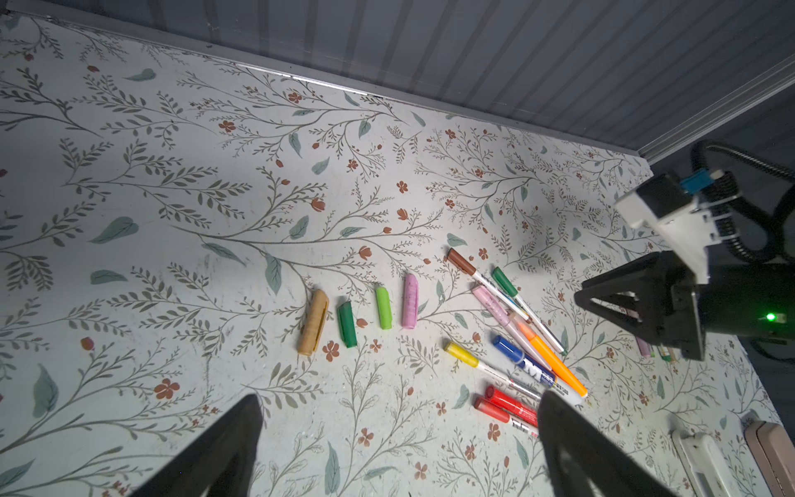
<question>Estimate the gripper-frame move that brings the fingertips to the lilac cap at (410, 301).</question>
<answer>Right: 0.017 metres, down: 0.101 metres, forward: 0.191 metres.</answer>
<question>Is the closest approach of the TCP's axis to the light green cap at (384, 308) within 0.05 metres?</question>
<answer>No.</answer>
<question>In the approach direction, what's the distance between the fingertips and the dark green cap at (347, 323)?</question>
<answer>0.156 metres.</answer>
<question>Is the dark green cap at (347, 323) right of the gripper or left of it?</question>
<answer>Left.</answer>
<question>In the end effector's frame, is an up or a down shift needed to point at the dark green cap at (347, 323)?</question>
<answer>Down.</answer>
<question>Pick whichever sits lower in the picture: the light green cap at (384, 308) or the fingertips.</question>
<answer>The fingertips.</answer>
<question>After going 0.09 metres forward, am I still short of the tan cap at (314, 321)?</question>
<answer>Yes.</answer>
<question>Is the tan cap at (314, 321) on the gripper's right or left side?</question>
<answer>Left.</answer>
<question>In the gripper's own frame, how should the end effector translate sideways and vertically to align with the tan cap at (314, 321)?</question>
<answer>Left: 0.076 metres, down: 0.089 metres.</answer>
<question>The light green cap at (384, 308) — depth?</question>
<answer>0.298 metres.</answer>
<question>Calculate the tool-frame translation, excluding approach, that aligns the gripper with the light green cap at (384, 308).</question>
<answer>Left: 0.011 metres, down: 0.099 metres.</answer>
